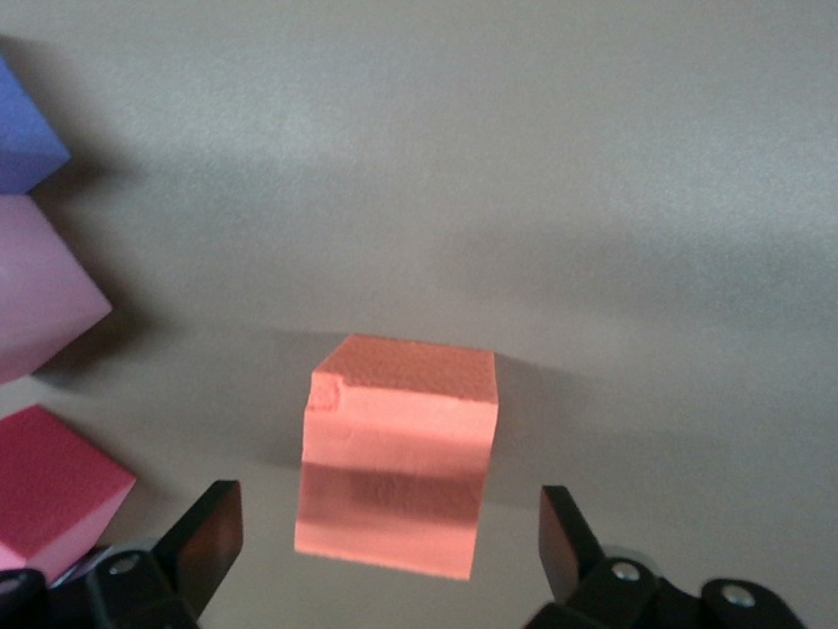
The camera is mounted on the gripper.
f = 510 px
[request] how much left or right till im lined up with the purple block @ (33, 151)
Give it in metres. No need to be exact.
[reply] left by 0.14
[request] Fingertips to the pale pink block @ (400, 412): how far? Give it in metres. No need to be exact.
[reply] 0.04
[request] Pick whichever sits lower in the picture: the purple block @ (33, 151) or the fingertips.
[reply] the fingertips
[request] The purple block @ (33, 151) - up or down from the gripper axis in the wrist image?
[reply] up
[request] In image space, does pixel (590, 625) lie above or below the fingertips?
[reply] below
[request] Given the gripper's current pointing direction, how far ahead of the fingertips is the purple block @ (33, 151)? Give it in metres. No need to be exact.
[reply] 0.04
